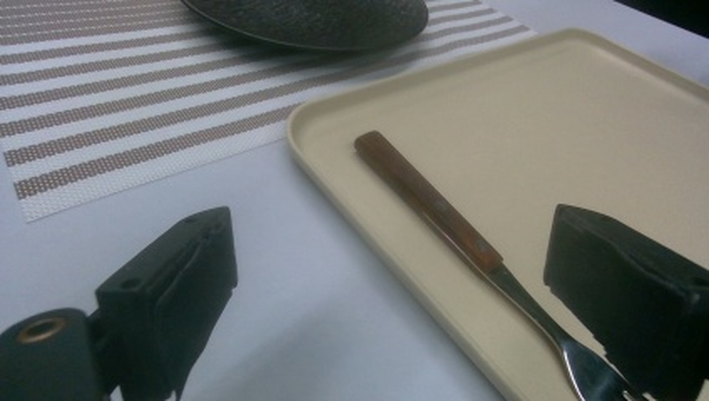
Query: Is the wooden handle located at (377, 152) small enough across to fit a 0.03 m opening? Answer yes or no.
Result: yes
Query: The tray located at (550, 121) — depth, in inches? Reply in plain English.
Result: The range from the camera to the tray located at (550, 121) is 10.8 in.
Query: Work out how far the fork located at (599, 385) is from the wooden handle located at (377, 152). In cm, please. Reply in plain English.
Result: Measured point to point, the fork located at (599, 385) and the wooden handle located at (377, 152) are 14.2 cm apart.
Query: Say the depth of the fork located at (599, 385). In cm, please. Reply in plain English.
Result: Looking through the camera, the fork located at (599, 385) is about 14.1 cm away.
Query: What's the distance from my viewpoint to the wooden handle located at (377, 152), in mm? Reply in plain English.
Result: Measured from the camera, the wooden handle located at (377, 152) is 200 mm away.
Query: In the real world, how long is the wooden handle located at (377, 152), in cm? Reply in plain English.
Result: Lengthwise, the wooden handle located at (377, 152) comes in at around 9.8 cm.
